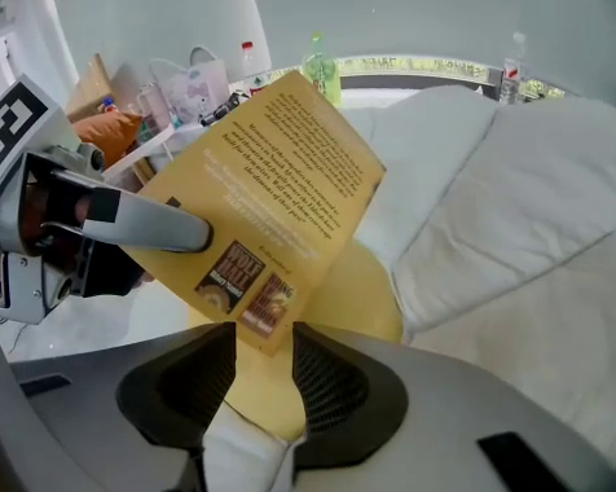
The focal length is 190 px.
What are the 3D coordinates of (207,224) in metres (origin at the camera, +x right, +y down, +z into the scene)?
(-0.068, -0.014, 0.120)

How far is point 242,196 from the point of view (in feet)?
0.464

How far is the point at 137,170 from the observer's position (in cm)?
82.4

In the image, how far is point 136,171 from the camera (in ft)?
2.692

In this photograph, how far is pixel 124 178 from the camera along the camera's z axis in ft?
2.625

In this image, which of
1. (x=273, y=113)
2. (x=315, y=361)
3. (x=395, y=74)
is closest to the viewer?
(x=315, y=361)

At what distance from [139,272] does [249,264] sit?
90 millimetres

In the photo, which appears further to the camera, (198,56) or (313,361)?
(198,56)

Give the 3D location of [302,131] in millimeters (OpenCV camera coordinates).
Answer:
(-2, -107, 166)

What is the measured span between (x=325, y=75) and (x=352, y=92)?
0.200m

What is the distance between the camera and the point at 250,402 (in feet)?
0.727

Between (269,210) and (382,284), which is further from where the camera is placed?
(382,284)

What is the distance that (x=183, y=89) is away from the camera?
0.547 metres

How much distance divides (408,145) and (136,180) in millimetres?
1337

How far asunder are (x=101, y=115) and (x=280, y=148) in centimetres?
54.9

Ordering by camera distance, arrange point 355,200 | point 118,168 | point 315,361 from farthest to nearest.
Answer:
point 118,168 → point 355,200 → point 315,361

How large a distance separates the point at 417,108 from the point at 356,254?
0.285 metres

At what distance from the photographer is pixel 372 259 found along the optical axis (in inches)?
13.73

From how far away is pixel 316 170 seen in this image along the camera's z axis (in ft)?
0.572

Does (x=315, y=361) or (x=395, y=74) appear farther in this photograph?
(x=395, y=74)

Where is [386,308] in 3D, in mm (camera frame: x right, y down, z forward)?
(121, 96, 296)

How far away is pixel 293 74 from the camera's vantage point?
0.533ft

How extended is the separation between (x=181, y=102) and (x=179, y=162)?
0.847 m
